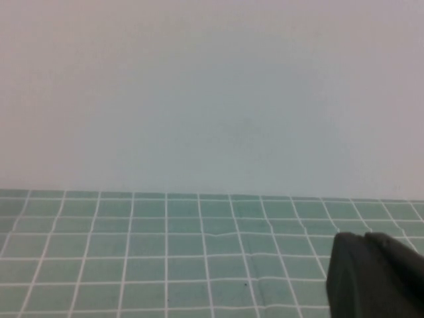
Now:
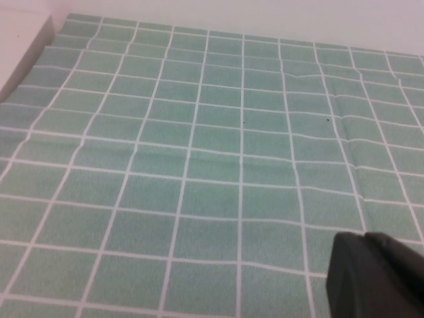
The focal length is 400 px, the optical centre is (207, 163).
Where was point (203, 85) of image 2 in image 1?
[128, 258]
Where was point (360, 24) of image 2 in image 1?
[266, 176]
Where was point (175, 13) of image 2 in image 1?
[101, 180]
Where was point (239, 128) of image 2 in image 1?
[164, 308]
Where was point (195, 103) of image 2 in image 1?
[120, 283]
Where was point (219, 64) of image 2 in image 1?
[144, 231]
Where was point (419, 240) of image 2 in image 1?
out of view
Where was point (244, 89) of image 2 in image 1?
[168, 258]
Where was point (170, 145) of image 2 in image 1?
out of view
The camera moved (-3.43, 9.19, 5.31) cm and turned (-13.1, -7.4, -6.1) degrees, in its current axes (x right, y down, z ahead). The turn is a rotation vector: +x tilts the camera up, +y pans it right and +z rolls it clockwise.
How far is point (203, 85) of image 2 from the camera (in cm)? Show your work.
Same point in image 1: (128, 258)
Lens distortion: small
Without the rotation = (128, 258) rotated by (13.1, 7.4, 6.1) degrees = (178, 158)
Shift in y = 158 - 85 = 73 px
Pixels from centre = 158 - 163 = -5 px
Depth = (focal length * move down - pixels from centre * move ahead) / shift = (400 * 9.19 - (-5) * 5.31) / 73 = (3676 - (-26.55)) / 73 = 3702.55 / 73 = 50.7 cm
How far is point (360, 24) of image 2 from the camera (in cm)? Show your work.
Same point in image 1: (266, 176)
Lens distortion: small
Without the rotation = (266, 176) rotated by (13.1, 7.4, 6.1) degrees = (325, 92)
Shift in y = 92 - 24 = 68 px
Pixels from centre = 92 - 163 = -71 px
Depth = (focal length * move down - pixels from centre * move ahead) / shift = (400 * 9.19 - (-71) * 5.31) / 68 = (3676 - (-377.01)) / 68 = 4053.01 / 68 = 59.6 cm
